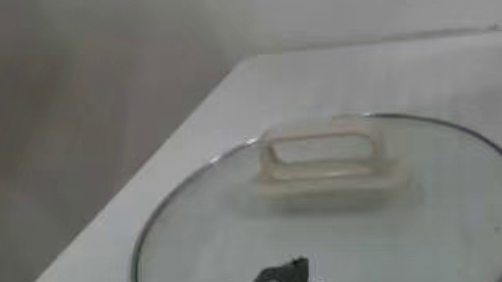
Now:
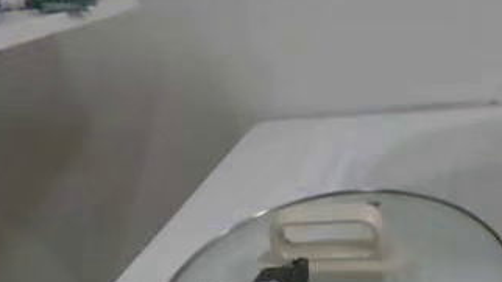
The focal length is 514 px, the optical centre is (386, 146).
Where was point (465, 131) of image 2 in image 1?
[465, 56]
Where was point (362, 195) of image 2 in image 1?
[359, 120]
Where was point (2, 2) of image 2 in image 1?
out of view
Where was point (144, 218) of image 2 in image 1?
[134, 163]
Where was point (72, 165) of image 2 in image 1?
[55, 109]
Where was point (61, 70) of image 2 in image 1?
[34, 6]
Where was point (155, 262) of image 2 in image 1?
[141, 192]
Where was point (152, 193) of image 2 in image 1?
[140, 136]
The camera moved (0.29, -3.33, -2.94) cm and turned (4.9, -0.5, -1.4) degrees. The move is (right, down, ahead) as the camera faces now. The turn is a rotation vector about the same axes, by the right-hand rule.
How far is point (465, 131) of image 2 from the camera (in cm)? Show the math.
In image 1: (465, 56)
Lens distortion: small
Without the rotation = (465, 56) rotated by (-4.9, 0.5, 1.4) degrees = (470, 103)
Parallax in y = 103 - 131 = -28 px
Pixels from centre = 103 - 146 = -43 px
Depth = (focal length * move down - pixels from centre * move ahead) / parallax = (514 * (-3.33) - (-43) * (-2.94)) / (-28) = (-1711.62 - 126.42) / (-28) = -1838.04 / (-28) = 65.6 cm
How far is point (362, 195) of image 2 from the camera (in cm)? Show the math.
In image 1: (359, 120)
Lens distortion: small
Without the rotation = (359, 120) rotated by (-4.9, 0.5, 1.4) degrees = (364, 163)
Parallax in y = 163 - 195 = -32 px
Pixels from centre = 163 - 146 = 17 px
Depth = (focal length * move down - pixels from centre * move ahead) / parallax = (514 * (-3.33) - 17 * (-2.94)) / (-32) = (-1711.62 - (-49.98)) / (-32) = -1661.64 / (-32) = 51.9 cm
